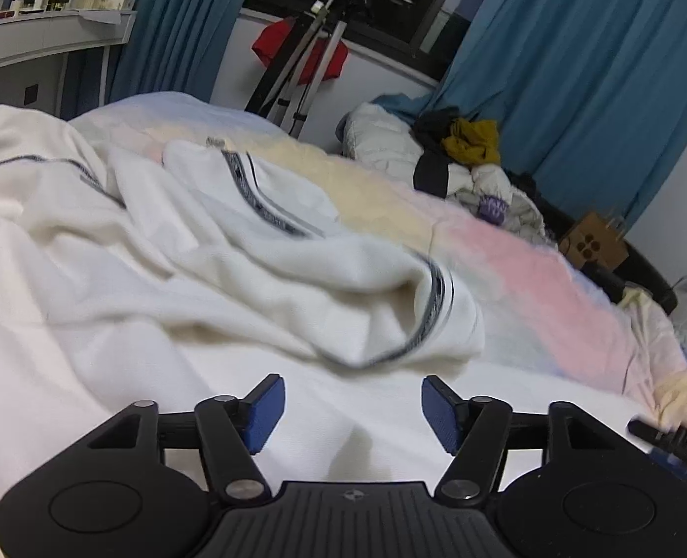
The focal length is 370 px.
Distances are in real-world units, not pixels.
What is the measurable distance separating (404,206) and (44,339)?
0.53 m

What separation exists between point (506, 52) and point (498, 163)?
0.57m

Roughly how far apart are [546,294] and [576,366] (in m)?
0.15

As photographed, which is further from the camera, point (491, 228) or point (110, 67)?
point (110, 67)

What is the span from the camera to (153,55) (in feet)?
4.42

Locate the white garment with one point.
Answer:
(261, 266)

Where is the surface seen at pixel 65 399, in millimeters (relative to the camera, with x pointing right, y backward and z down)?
(-150, -148, 63)

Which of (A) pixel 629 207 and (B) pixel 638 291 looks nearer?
(B) pixel 638 291

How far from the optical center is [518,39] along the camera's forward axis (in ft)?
3.91

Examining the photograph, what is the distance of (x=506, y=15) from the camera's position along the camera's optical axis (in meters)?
1.13

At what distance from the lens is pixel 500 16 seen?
1132 millimetres

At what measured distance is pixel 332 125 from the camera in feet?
5.23

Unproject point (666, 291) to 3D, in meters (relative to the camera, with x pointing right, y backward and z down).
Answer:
(1.476, -1.196, 0.043)

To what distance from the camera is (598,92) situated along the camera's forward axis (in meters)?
1.28

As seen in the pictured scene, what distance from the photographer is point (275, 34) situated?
121.1cm

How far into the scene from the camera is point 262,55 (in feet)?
4.14

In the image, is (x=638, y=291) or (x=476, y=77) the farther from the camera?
(x=476, y=77)

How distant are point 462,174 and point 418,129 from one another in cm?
25.1
